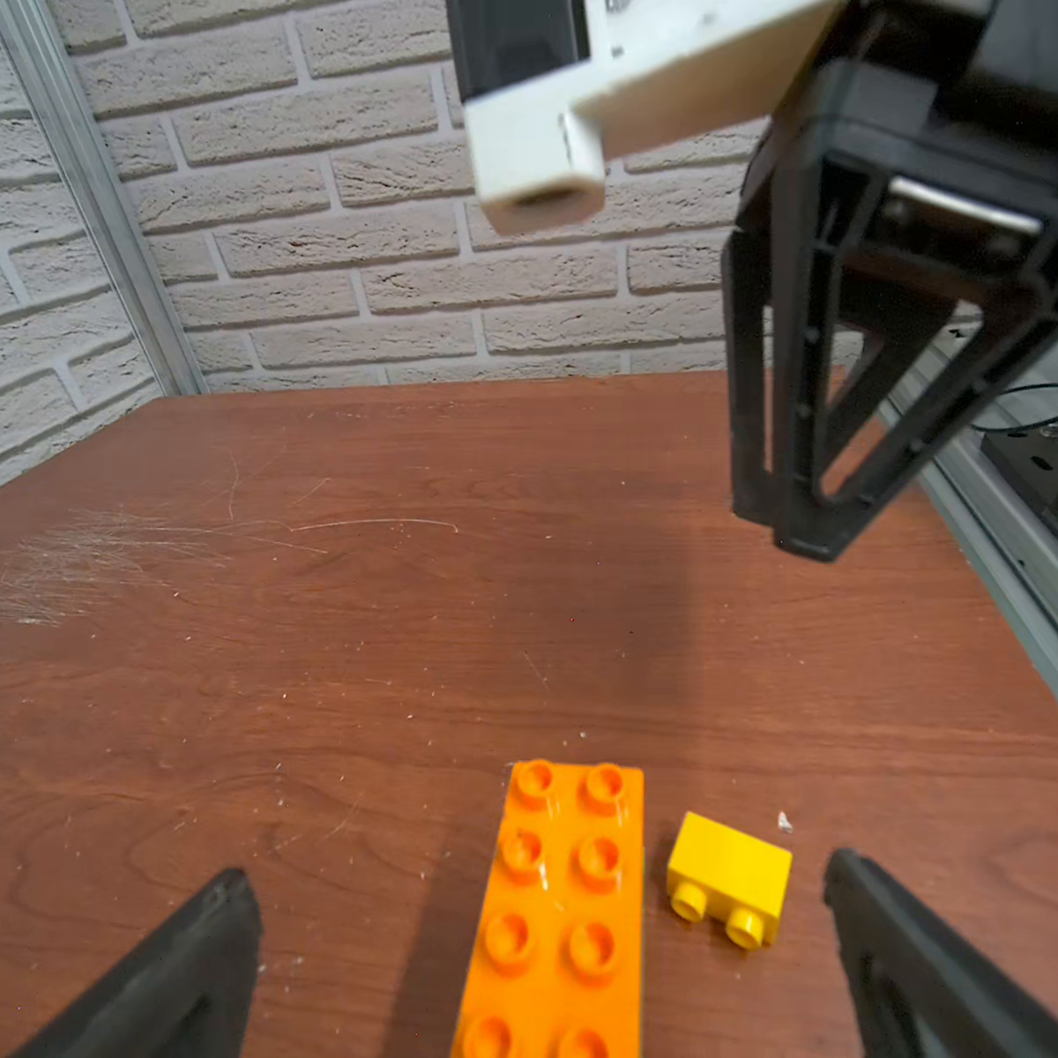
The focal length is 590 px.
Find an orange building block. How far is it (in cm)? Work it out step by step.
Location: (555, 964)
Endpoints: (482, 908), (640, 911)
Span in the image = sqrt((640 - 482)^2 + (911 - 908)^2) = 158 px
True span ≈ 3.1 cm
Distance = focal length * true span / span in the image = 590 * 3.1 / 158 = 11.6 cm
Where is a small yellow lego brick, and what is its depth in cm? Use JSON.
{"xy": [731, 872], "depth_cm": 16.9}
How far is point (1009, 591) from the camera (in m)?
0.284
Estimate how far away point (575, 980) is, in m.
0.107
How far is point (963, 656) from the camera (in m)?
0.241
